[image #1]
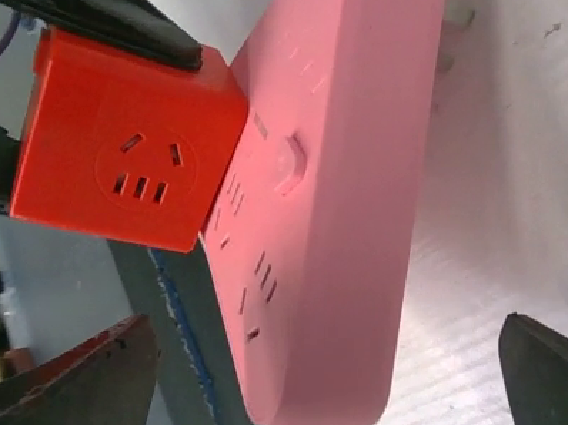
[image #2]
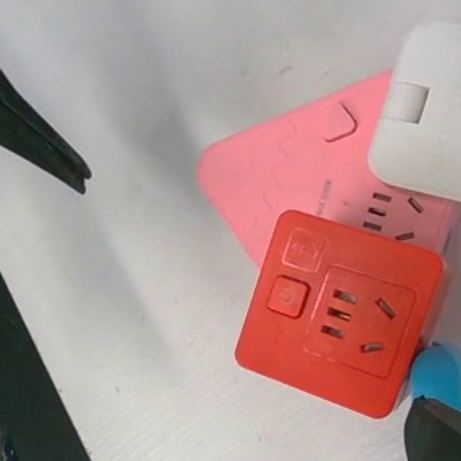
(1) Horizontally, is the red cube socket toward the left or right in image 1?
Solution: Left
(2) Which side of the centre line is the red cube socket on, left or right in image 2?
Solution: Right
